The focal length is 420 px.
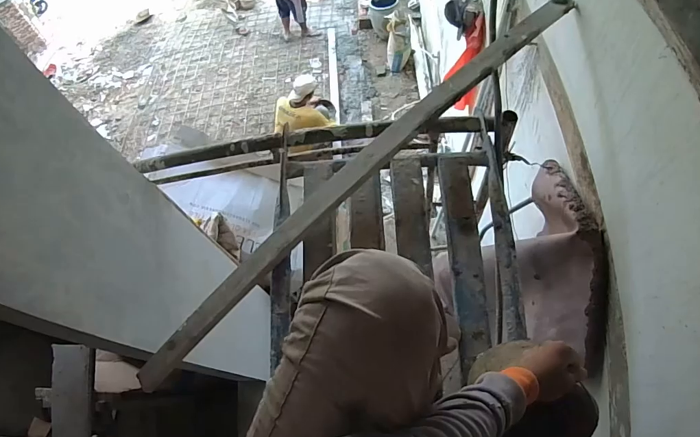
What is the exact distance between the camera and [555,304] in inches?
43.57

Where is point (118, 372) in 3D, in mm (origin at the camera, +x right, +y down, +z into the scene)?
(-1214, 755, 1840)

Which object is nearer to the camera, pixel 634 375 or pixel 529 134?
pixel 634 375

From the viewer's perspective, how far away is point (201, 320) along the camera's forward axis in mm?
840

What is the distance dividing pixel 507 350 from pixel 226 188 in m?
1.622

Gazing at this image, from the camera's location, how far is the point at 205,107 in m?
4.236

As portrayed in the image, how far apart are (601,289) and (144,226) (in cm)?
119.0

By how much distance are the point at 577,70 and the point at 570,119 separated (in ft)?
0.548

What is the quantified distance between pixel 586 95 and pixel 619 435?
884 millimetres

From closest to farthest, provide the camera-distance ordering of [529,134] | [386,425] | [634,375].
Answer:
[386,425] → [634,375] → [529,134]

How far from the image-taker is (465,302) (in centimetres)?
81.0

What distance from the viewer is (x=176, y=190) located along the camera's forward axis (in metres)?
1.943

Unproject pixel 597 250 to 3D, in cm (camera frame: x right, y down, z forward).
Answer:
(63.9, 6.2, 95.6)

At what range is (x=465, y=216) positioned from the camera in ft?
2.854

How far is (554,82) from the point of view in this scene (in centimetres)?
118.8

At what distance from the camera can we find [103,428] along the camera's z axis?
1375 millimetres

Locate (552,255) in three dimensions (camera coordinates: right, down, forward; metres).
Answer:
(0.555, 0.085, 1.060)

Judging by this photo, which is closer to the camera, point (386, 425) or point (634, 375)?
point (386, 425)

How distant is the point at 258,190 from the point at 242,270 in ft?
4.013

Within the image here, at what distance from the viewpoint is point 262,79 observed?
4303mm

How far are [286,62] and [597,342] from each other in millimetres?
4300

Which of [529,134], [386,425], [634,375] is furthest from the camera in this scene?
[529,134]
